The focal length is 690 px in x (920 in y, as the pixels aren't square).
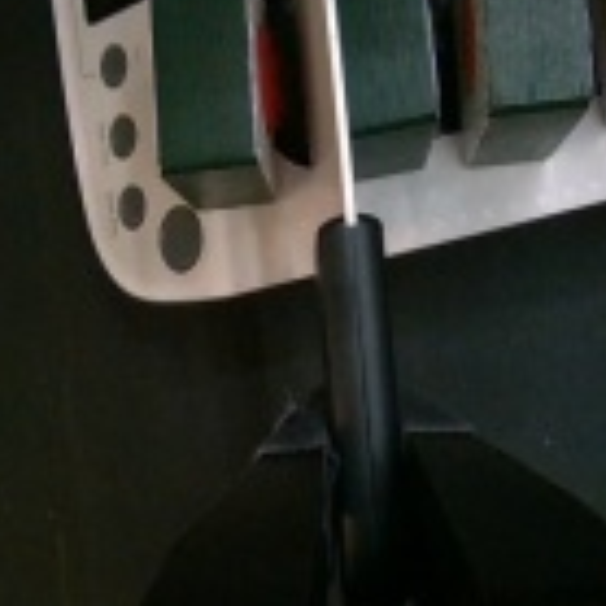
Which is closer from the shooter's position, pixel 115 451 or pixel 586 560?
pixel 586 560

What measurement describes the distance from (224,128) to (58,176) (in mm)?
92

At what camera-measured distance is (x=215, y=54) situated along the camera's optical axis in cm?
14.0

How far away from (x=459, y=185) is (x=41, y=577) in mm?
148

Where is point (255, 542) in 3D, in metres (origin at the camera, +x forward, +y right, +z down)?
(0.086, -0.006, 0.023)

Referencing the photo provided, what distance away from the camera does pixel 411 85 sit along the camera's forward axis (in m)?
0.136

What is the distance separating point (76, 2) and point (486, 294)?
0.129 metres

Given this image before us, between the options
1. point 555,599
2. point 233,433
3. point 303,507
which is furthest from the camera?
point 233,433

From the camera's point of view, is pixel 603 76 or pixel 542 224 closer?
pixel 603 76

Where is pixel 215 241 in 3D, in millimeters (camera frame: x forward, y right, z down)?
(178, -22, -12)

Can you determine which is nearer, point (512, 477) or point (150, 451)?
point (512, 477)

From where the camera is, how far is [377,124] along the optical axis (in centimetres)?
13.7

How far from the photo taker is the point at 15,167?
213 mm

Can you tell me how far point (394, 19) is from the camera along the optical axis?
0.137 meters

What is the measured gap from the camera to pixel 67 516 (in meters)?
0.204

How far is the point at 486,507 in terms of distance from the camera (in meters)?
0.090

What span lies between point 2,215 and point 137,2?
0.067m

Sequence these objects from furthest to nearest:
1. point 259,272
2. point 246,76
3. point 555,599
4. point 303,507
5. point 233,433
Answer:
point 233,433 > point 259,272 > point 246,76 > point 303,507 > point 555,599

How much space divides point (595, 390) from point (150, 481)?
13.1 cm

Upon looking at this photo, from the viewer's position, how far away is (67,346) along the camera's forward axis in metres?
0.207

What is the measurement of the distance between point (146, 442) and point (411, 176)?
9.7cm

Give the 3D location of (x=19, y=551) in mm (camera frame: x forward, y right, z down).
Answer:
(205, -85, 56)

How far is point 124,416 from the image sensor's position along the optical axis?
205 millimetres
